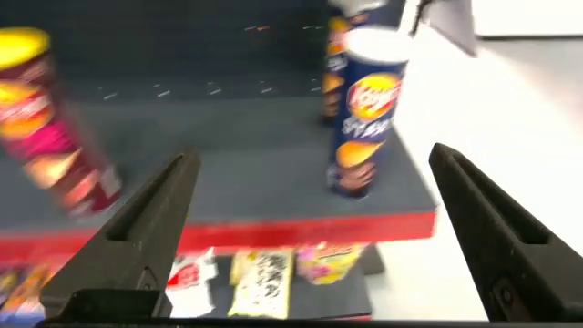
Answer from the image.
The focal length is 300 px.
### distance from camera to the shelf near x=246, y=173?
Roughly 44.8 centimeters

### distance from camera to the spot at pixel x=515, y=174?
Roughly 194.0 centimeters

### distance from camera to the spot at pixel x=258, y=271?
Roughly 75.7 centimeters

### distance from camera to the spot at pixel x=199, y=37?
Roughly 53.1 centimeters

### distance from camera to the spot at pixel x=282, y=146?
Roughly 49.6 centimeters

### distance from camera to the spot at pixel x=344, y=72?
Roughly 30.8 centimeters

